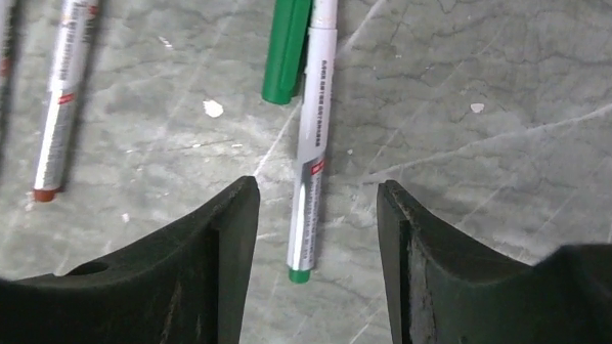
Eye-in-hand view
What is the fingertip distance to the green cap at x=292, y=13? -> 59 millimetres
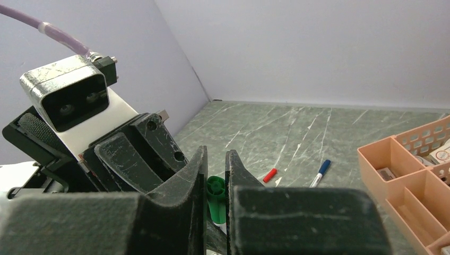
What is the fingertip distance to the green cap at x=214, y=183? -> 22 millimetres
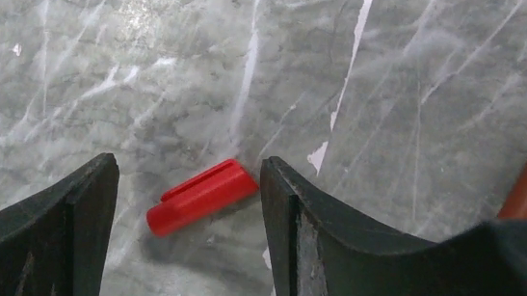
What is the fingertip distance to the small red plastic cap at x=223, y=184? -> 14 millimetres
